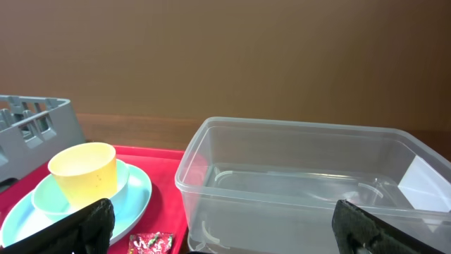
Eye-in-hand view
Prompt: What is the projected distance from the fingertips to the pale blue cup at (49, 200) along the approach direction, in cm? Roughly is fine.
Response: 16

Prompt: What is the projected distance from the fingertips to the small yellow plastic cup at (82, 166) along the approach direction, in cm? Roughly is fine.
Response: 17

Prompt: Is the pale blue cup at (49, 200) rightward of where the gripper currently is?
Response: No.

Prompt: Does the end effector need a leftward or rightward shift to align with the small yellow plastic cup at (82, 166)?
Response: left

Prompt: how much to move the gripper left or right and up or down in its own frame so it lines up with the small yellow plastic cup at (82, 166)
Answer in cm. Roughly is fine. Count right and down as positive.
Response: [-18, 10]

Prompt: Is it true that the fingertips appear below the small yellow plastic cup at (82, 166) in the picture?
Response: Yes.

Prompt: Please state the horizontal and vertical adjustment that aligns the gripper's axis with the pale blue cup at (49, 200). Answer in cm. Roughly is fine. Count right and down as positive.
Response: [-23, 14]

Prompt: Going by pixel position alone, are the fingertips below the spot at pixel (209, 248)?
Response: No.

